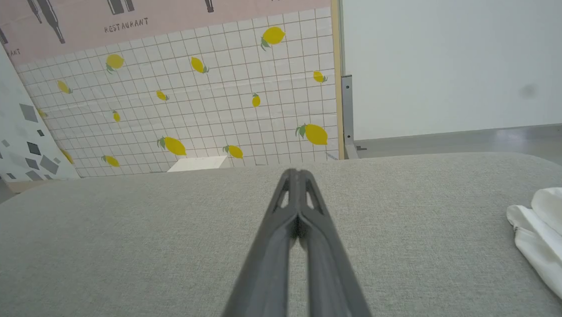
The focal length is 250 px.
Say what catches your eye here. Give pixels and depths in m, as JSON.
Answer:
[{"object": "pink panel", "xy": [159, 1], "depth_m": 0.782}]

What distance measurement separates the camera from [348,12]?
0.865 meters

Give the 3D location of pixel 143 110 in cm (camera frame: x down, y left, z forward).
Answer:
(-19.2, 54.7, 98.7)

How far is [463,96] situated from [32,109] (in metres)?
1.824

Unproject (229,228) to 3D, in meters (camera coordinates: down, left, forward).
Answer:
(0.084, 0.061, 0.299)

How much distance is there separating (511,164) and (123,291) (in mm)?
520

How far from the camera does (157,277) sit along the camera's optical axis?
25.3 centimetres

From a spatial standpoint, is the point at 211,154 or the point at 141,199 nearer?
the point at 141,199

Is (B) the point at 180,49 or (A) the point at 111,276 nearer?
(A) the point at 111,276

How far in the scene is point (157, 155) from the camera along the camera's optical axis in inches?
42.84

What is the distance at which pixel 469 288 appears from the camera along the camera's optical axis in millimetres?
191

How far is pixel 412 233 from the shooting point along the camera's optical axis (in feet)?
0.821

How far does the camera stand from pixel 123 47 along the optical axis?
0.872 meters

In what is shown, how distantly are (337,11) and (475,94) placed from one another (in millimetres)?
665

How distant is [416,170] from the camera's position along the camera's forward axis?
0.358 m

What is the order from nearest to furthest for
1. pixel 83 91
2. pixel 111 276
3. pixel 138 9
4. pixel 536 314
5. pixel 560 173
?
pixel 536 314 → pixel 111 276 → pixel 560 173 → pixel 138 9 → pixel 83 91

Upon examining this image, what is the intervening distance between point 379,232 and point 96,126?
122.4 centimetres

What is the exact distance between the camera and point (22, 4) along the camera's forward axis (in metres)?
0.837
